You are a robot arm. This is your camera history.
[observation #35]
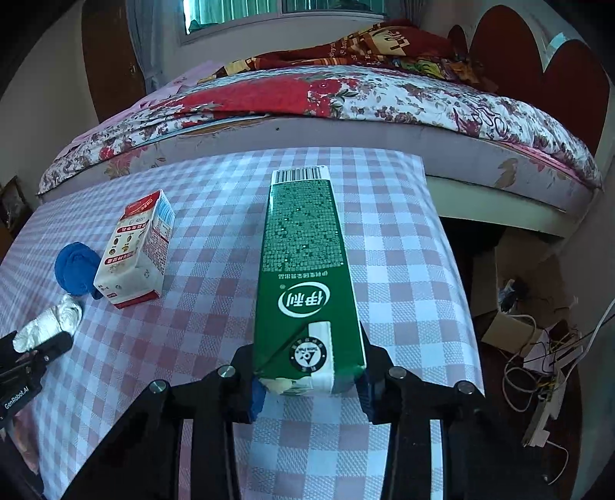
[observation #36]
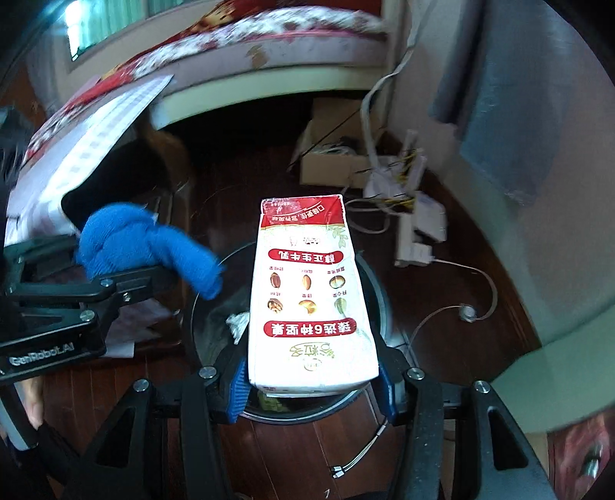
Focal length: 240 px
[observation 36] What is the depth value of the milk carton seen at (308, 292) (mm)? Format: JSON {"value_mm": 103}
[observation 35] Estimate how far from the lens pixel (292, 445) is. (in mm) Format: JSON {"value_mm": 91}
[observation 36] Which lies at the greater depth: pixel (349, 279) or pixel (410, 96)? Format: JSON {"value": "pixel (410, 96)"}
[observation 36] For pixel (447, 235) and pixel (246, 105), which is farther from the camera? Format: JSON {"value": "pixel (246, 105)"}
